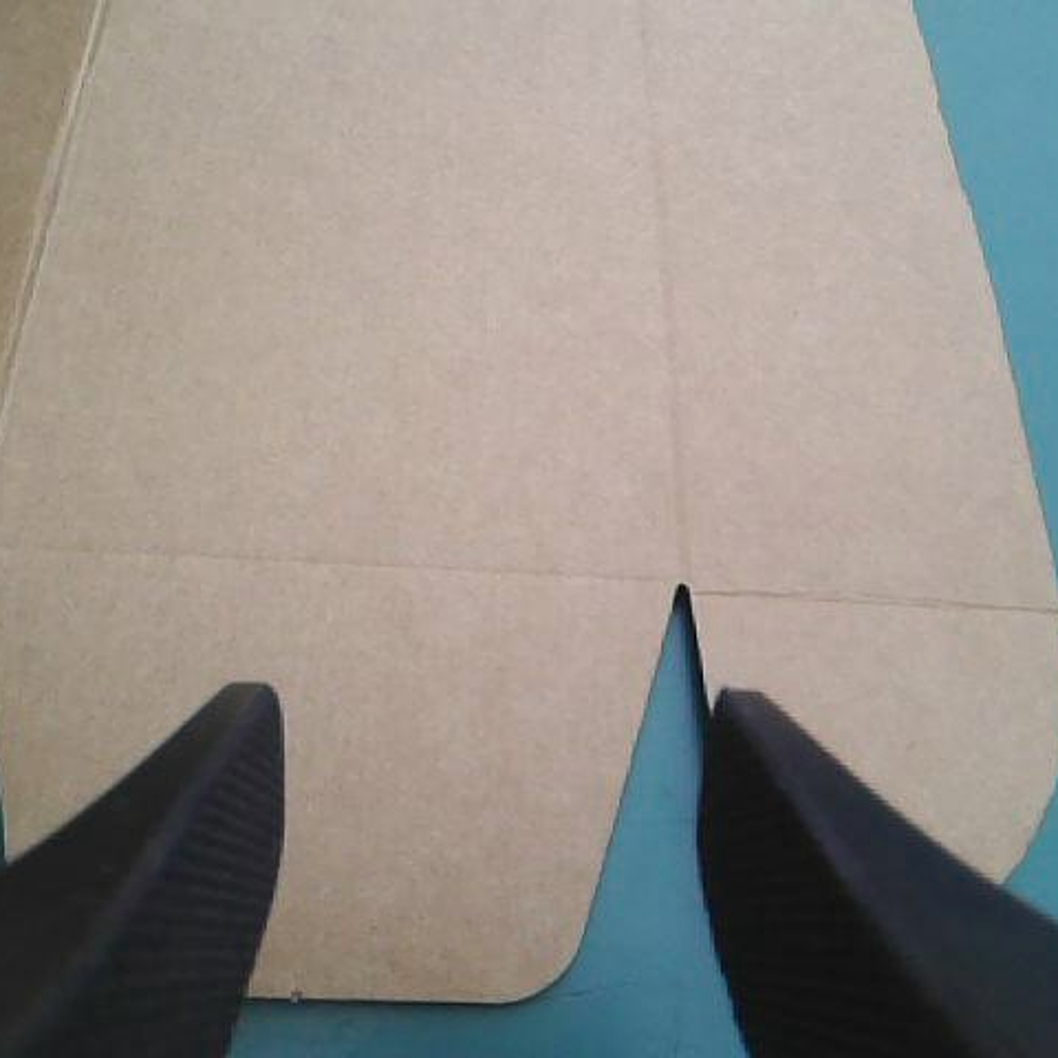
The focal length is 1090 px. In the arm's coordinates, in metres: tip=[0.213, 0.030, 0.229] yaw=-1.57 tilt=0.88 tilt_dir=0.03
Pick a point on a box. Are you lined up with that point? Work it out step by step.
Box: pixel (393, 329)
Going straight down, the gripper lands at: (494, 931)
Gap right in the image: about -0.032 m
Gap up in the image: about 0.163 m
Image right, in the arm's axes = (cos(yaw), sin(yaw)) = (cos(-1.57), sin(-1.57)) = (0.001, -1.000)
Image up, in the arm's axes = (-sin(yaw), cos(yaw)) = (1.000, 0.001)
Move = gap right * image right + gap up * image up = -0.032 * (0.001, -1.000) + 0.163 * (1.000, 0.001) = (0.163, 0.032) m
New position = tip + move = (0.213, 0.030) + (0.163, 0.032) = (0.376, 0.062) m
Distance to move = sqrt(0.163^2 + 0.032^2) = 0.166 m
Lined up (within 0.02 m)? 0.166 >= 0.02, so no
